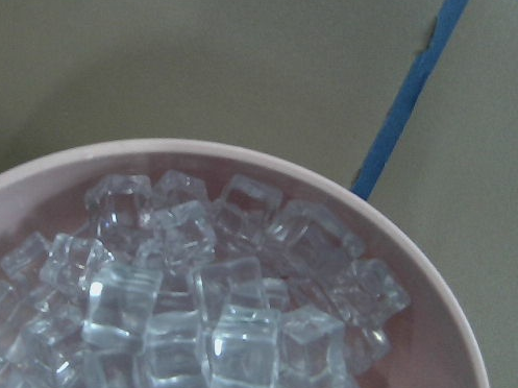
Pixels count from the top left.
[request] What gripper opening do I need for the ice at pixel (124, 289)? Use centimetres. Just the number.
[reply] 2.3
